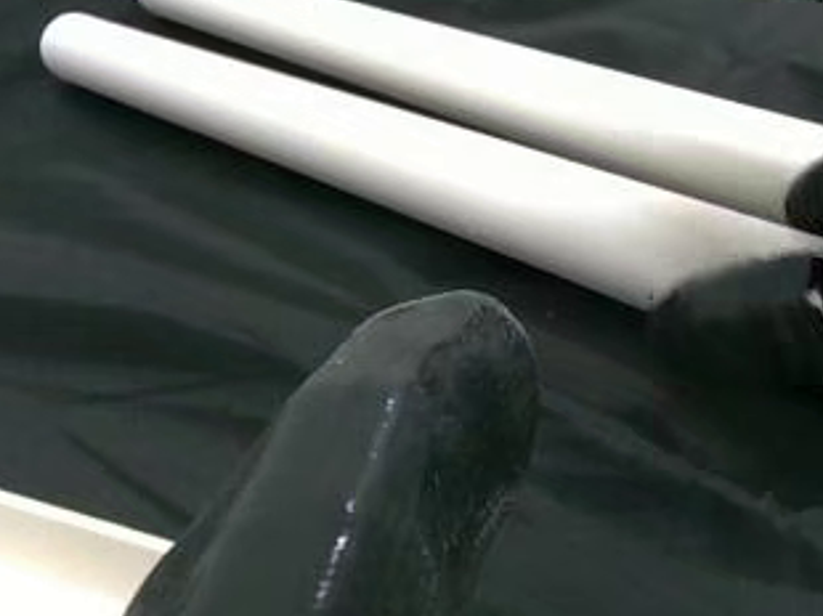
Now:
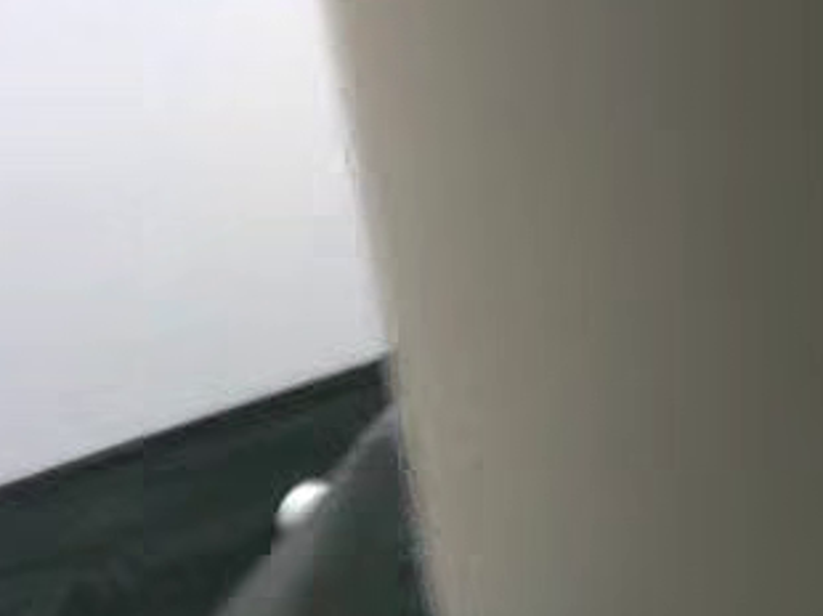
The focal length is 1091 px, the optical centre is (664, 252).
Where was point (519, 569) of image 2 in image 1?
out of view
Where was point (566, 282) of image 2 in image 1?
out of view
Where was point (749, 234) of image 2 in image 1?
out of view
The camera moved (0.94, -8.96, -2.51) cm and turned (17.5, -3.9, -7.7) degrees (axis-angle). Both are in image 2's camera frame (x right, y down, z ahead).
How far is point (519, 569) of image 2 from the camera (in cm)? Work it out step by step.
In image 1: out of view, so can't triangulate
Estimated depth ≈ 6.4 cm
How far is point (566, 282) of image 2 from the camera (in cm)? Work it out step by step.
In image 1: out of view, so can't triangulate
Estimated depth ≈ 5.4 cm
